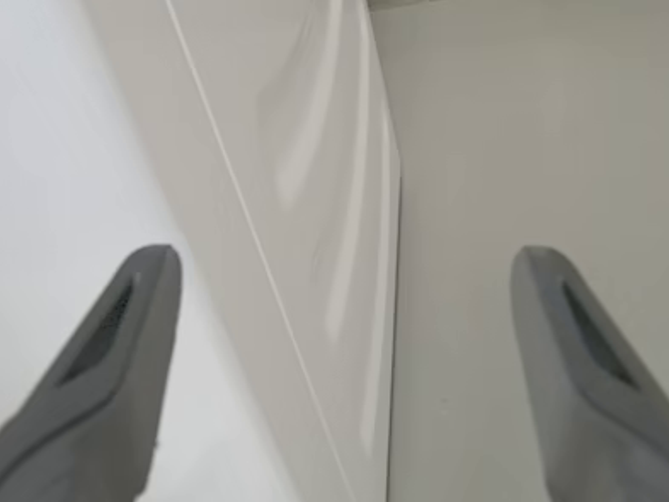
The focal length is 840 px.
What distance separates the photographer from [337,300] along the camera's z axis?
442 millimetres

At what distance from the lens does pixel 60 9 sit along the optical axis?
0.637 ft

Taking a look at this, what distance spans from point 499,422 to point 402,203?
22.7 centimetres

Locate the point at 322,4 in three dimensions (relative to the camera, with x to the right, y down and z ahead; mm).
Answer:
(-8, -139, 458)

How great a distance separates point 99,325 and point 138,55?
0.150 metres

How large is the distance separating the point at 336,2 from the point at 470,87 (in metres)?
0.350

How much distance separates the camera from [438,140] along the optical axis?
777 millimetres

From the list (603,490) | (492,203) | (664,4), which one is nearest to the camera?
(603,490)

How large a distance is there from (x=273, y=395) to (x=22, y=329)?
9.5cm

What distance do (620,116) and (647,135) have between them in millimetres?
36

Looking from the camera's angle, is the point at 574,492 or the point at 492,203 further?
the point at 492,203

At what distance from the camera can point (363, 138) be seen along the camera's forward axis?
0.556m

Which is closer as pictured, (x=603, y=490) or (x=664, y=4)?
(x=603, y=490)

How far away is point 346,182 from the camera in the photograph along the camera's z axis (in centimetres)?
48.5

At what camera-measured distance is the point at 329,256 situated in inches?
16.76

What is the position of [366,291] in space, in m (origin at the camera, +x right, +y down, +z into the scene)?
(0.019, 0.025, 0.524)

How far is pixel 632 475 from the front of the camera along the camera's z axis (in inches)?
2.89

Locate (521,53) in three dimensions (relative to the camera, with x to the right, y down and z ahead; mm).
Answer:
(191, -202, 840)

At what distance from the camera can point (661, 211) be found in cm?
66.0

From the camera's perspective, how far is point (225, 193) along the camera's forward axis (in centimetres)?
28.4

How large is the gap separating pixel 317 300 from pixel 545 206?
0.349 meters

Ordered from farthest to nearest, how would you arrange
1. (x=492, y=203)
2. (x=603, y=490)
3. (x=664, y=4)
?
(x=664, y=4), (x=492, y=203), (x=603, y=490)
